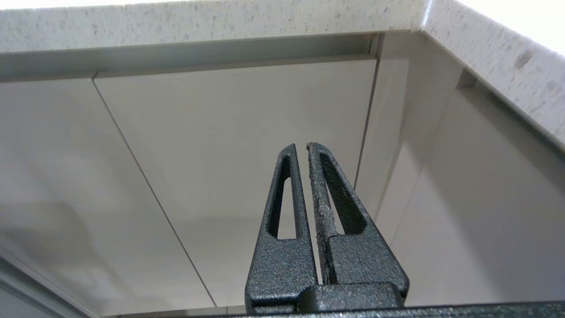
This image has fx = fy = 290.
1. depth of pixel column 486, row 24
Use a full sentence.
The distance from the camera to pixel column 486, row 24 is 0.199 m.
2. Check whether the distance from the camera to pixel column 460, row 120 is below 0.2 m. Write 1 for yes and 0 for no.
0
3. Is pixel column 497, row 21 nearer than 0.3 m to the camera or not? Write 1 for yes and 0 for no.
1
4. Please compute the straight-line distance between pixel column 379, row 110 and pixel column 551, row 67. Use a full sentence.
The distance of pixel column 379, row 110 from pixel column 551, row 67 is about 0.211 m.
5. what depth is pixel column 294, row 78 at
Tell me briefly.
The depth of pixel column 294, row 78 is 0.327 m.
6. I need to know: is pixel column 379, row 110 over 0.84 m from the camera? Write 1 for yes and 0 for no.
0
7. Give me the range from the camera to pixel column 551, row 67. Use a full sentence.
Relative to the camera, pixel column 551, row 67 sits at a depth of 0.155 m.
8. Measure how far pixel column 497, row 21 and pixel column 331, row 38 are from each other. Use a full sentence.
In the real scene, pixel column 497, row 21 and pixel column 331, row 38 are separated by 0.163 m, point to point.
